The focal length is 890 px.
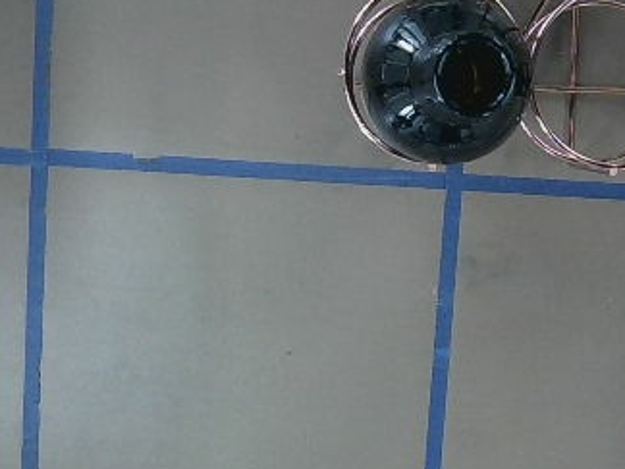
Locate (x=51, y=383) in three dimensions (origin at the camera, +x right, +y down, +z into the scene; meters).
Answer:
(-0.155, 0.089, 0.554)

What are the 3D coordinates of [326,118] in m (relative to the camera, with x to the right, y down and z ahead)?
(0.009, -0.068, 0.522)

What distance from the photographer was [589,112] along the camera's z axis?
505 mm

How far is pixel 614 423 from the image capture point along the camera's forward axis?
52.5 centimetres

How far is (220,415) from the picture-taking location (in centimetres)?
54.6

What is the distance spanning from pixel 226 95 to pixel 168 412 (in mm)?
192

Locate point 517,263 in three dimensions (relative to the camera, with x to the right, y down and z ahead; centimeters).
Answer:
(12.2, 1.7, 52.1)

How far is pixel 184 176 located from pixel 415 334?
0.165 meters

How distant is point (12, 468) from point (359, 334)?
22.5 cm

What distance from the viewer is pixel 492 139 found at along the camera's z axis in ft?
1.161

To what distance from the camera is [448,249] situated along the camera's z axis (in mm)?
524

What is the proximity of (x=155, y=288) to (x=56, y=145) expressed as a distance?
0.100 metres

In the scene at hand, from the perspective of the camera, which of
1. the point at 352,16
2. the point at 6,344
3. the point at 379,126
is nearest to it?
the point at 379,126

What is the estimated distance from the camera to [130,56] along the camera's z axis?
52.9 centimetres

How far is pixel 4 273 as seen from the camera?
549mm

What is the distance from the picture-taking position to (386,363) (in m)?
0.534

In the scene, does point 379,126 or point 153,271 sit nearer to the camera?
point 379,126

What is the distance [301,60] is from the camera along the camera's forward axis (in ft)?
1.707

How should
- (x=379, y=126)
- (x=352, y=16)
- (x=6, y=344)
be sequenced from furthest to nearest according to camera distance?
(x=6, y=344) → (x=352, y=16) → (x=379, y=126)

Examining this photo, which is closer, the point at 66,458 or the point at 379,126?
the point at 379,126

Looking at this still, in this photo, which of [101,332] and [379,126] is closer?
[379,126]

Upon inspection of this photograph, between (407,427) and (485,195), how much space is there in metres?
0.147

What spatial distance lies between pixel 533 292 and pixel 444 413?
0.299 feet
